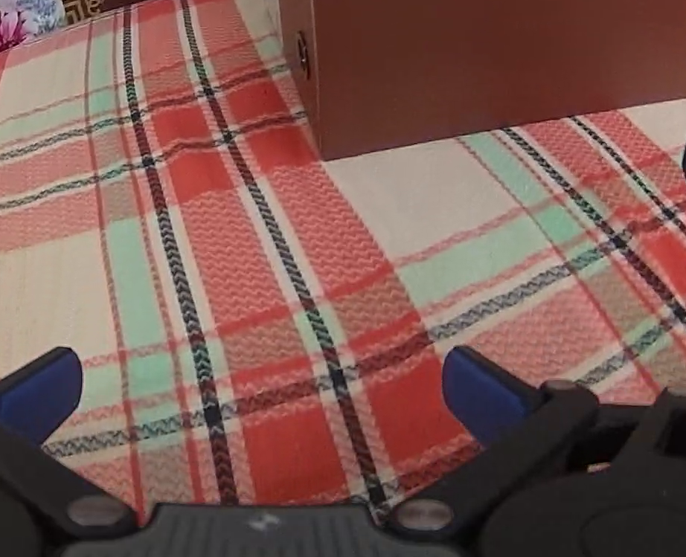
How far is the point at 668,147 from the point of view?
0.991 feet

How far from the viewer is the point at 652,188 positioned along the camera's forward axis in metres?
0.278

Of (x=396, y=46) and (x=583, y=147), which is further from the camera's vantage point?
(x=583, y=147)

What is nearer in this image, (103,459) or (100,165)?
(103,459)

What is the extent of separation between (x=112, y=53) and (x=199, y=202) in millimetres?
186

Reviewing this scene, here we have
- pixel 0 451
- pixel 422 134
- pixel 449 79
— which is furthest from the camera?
pixel 422 134

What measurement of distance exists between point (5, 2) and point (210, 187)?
1.032ft

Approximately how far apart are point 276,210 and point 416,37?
0.360 feet

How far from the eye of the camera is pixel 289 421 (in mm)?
209

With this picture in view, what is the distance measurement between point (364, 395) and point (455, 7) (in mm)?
174

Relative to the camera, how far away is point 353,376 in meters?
0.220

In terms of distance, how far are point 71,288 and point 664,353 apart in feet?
0.903

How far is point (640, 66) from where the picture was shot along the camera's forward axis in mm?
294

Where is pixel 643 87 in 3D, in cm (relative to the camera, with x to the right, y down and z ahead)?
(20.2, -11.7, 31.1)

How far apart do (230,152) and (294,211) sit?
0.206ft

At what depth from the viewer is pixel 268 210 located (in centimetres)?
27.6

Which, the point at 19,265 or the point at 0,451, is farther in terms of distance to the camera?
the point at 19,265

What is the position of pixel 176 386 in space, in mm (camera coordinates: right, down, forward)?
(-67, 45, 217)

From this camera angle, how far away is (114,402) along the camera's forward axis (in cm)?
21.2

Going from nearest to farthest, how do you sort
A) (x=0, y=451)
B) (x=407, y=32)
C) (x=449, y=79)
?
(x=0, y=451) → (x=407, y=32) → (x=449, y=79)

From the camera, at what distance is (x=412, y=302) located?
239 millimetres

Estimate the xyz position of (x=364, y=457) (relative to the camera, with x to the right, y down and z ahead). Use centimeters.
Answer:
(0.9, 6.7, 19.9)

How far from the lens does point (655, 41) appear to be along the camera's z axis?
0.908 ft
